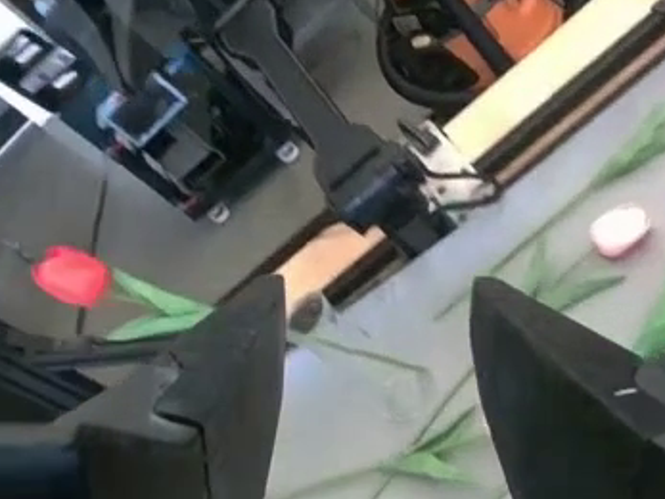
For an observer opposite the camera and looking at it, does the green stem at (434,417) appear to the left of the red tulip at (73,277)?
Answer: yes
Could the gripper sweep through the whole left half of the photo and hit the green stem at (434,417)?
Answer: no
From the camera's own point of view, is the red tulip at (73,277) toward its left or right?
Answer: left
